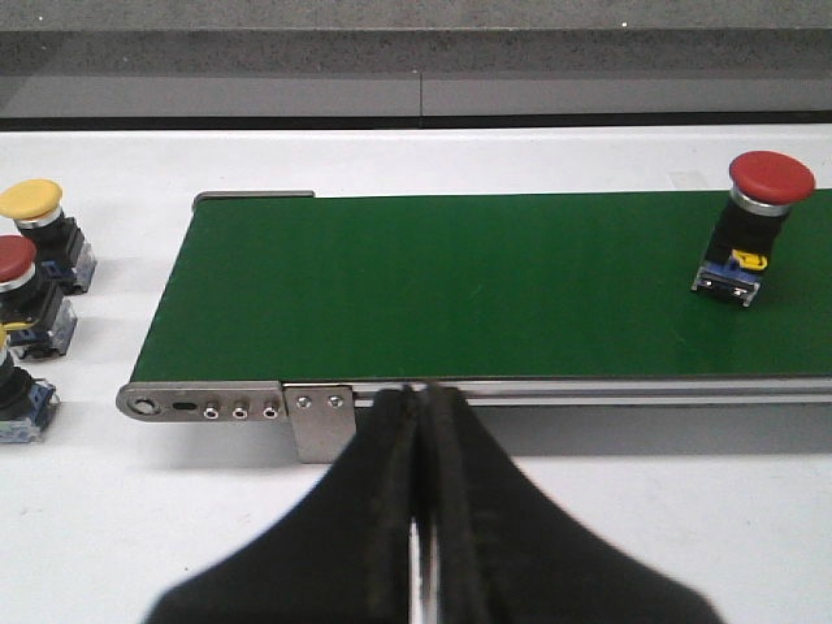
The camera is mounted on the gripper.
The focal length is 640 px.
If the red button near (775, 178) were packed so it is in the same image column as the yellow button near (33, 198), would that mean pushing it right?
No
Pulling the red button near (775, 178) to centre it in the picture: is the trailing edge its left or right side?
Right
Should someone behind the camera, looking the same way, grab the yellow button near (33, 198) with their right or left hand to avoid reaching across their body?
Left
